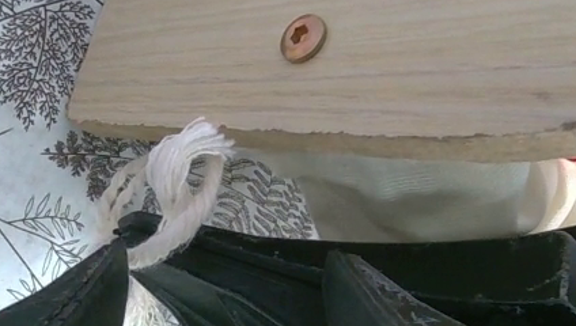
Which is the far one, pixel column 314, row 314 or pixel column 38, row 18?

Pixel column 38, row 18.

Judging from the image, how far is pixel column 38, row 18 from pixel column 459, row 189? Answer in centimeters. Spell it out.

Fourteen centimetres.

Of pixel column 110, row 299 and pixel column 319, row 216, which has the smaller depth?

Pixel column 110, row 299.

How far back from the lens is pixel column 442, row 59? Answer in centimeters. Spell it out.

Eleven centimetres.

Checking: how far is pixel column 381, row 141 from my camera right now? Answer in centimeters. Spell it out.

Twelve centimetres.

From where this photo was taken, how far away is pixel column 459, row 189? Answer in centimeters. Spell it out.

Fifteen centimetres.

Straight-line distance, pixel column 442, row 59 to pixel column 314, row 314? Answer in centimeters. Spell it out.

Seven centimetres.

